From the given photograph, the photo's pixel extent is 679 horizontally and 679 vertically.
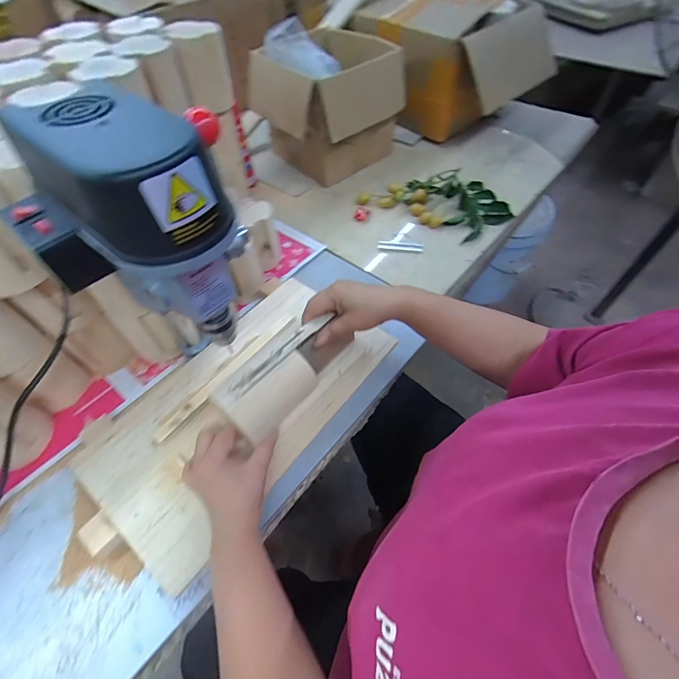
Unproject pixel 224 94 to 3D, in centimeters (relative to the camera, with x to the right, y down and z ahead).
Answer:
(-18.8, -40.3, 60.3)

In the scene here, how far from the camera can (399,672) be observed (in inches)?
7.42

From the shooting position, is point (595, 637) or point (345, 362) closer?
point (595, 637)

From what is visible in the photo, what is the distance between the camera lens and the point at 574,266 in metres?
1.56

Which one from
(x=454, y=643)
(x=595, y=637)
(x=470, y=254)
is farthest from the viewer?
(x=470, y=254)

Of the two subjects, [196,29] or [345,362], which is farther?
[196,29]

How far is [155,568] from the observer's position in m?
0.37

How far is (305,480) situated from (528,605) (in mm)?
350

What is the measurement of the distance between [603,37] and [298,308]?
200.1cm

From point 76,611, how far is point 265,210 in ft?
1.84

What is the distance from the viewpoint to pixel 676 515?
14.8 cm

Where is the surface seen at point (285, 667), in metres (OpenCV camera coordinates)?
(-0.039, 0.237, 0.266)

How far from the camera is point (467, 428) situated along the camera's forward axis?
1.027 feet

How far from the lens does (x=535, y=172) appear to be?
835mm

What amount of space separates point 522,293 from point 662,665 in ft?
5.00

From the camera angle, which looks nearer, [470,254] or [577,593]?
[577,593]

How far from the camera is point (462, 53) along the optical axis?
690 millimetres

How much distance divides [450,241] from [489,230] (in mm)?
91

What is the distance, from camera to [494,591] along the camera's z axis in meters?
0.17

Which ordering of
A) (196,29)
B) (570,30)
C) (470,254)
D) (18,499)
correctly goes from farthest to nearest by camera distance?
(570,30) > (470,254) > (196,29) > (18,499)

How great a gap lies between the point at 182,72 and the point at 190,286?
0.44 m

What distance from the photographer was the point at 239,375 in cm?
39.9

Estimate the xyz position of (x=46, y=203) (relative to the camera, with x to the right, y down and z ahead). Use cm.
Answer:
(-22.8, -10.6, 28.6)
